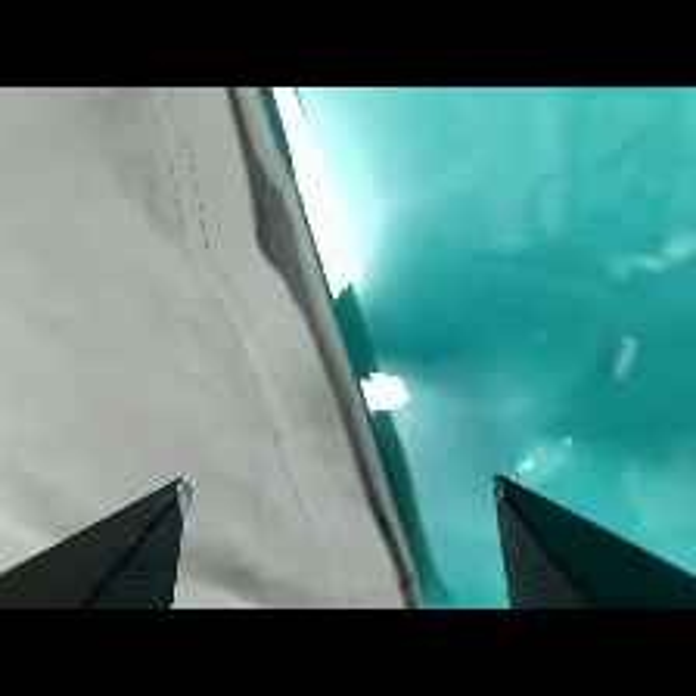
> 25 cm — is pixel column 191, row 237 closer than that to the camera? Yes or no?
yes
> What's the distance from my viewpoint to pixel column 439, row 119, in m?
~0.153 m
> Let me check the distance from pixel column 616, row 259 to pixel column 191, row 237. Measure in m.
~0.102 m
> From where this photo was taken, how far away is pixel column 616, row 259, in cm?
~15.4 cm
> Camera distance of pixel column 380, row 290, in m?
~0.174 m
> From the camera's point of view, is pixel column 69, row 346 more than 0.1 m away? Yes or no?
yes
